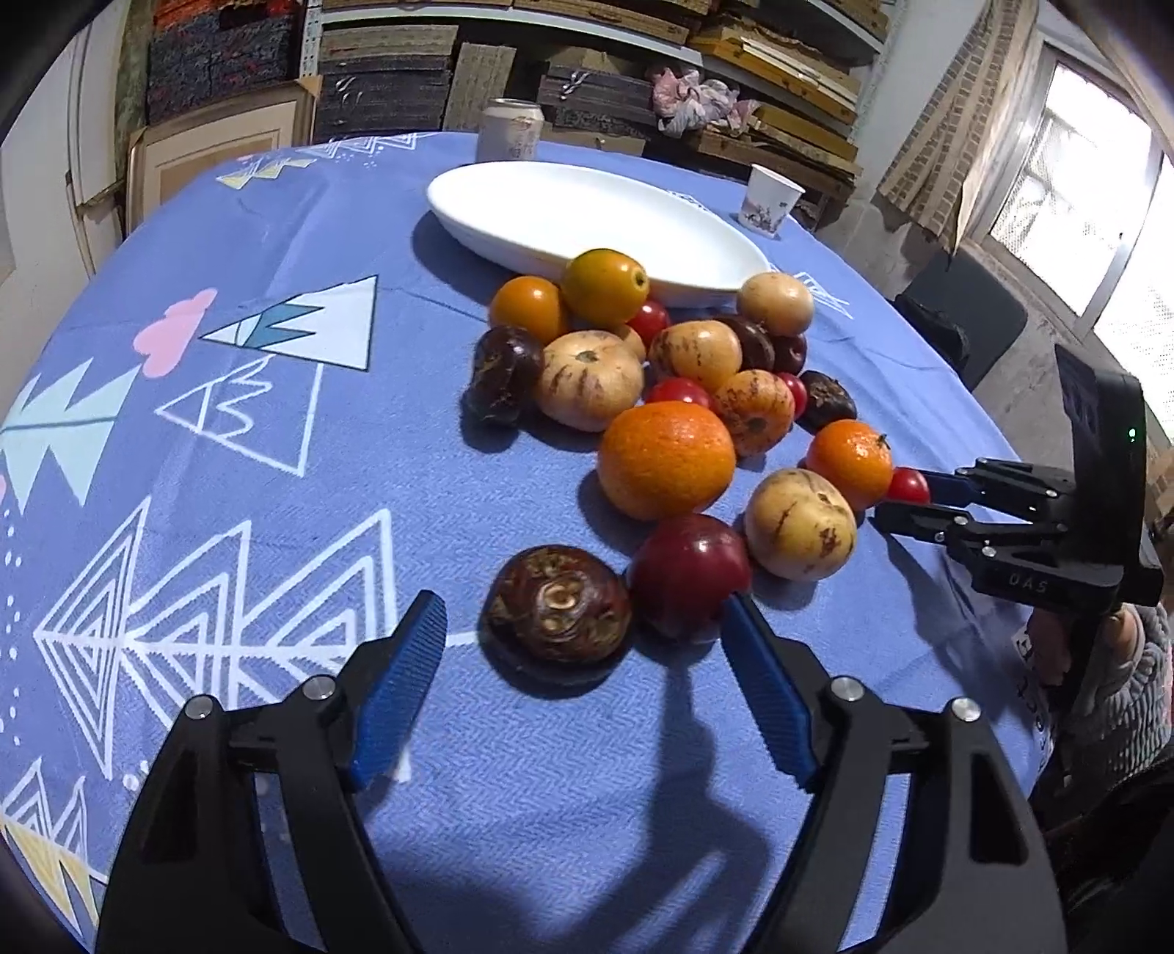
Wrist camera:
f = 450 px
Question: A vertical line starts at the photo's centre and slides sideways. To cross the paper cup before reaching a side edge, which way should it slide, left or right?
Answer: right

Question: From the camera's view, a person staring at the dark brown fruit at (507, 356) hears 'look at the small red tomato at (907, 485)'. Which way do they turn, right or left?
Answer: right

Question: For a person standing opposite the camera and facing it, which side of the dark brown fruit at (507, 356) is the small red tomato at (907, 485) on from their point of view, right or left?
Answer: left

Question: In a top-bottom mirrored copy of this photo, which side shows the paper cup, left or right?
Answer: right

